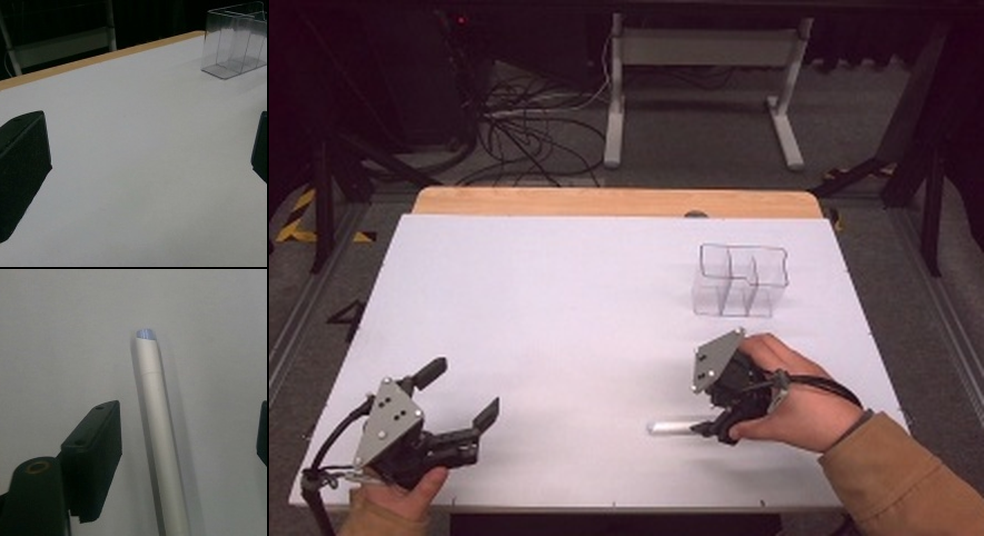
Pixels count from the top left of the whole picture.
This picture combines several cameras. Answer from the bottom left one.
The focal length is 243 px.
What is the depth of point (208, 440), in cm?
15.1
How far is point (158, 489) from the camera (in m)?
0.144
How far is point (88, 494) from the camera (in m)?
0.071
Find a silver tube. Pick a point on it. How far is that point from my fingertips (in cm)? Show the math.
Where the fingertips would meet: pixel (182, 416), depth ≈ 11.2 cm
Silver tube: pixel (159, 436), depth ≈ 14.6 cm
Ahead = object depth - fingertip depth = 14.6 - 11.2 = 3.4 cm
Right of the fingertips ≈ -1.1 cm
Down from the fingertips ≈ 1.4 cm
Straight-line distance = √(ahead² + right² + down²) = √(3.4² + (-1.1)² + 1.4²) = 3.8 cm
